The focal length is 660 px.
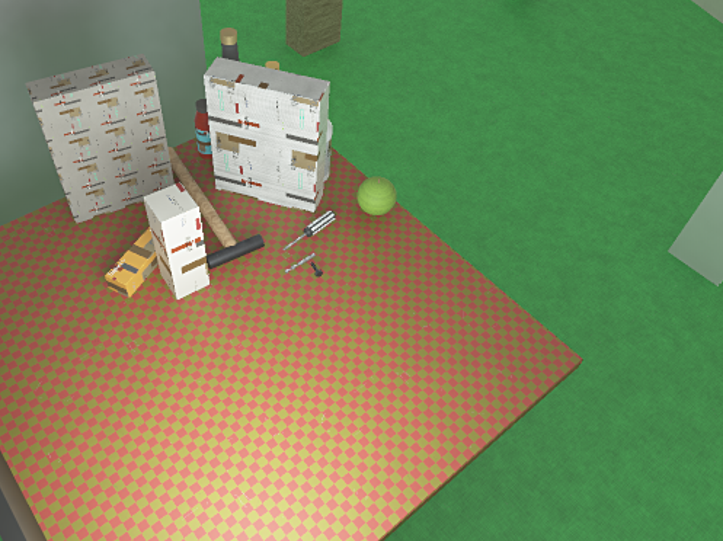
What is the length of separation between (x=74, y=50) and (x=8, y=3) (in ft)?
0.607

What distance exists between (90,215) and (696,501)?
1733mm

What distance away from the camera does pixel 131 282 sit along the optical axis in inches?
44.62

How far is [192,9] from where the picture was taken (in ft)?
5.235

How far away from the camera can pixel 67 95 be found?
1034mm

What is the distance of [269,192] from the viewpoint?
1294mm

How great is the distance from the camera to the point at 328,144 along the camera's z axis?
1293mm

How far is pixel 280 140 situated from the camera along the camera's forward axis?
118.1 cm

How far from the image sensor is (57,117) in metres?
1.053

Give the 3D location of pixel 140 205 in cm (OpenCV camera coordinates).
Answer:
(-43.9, -12.9, 128.2)

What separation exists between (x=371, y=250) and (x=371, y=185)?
0.127 m

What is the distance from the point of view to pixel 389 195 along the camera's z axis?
1275mm

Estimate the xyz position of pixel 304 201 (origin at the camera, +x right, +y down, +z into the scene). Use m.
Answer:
(-0.113, -0.137, 1.288)

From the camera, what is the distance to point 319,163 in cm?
122.3

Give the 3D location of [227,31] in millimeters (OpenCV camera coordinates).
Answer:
(-241, -430, 1156)
